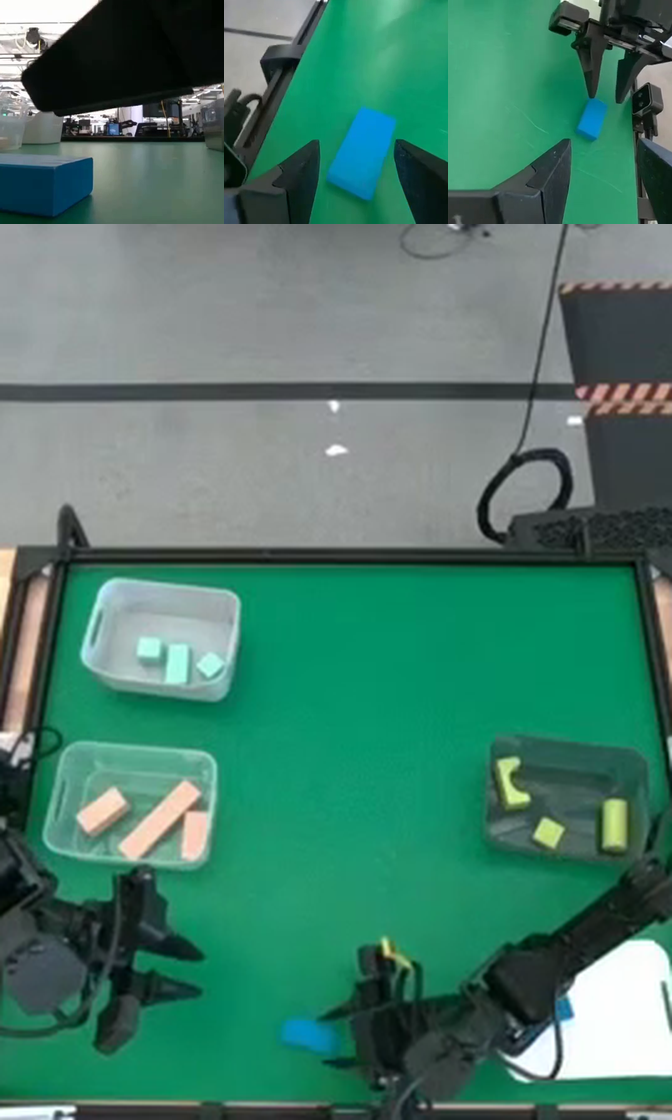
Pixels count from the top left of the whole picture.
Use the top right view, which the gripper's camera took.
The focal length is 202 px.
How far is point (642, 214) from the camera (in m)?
0.256
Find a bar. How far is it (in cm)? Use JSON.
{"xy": [592, 118], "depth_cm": 27.8}
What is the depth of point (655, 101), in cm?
30.0
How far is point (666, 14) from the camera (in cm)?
21.2
